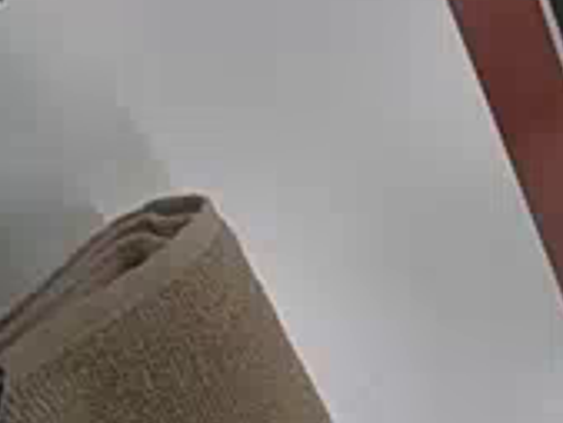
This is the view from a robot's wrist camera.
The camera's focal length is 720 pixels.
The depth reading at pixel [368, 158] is 39.8 cm.
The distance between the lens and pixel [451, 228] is 45.5 cm.
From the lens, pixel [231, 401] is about 22.6 cm away.
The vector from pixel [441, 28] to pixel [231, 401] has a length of 33.3 cm.
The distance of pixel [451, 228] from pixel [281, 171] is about 15.7 cm.
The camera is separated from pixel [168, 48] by 30.2 cm.
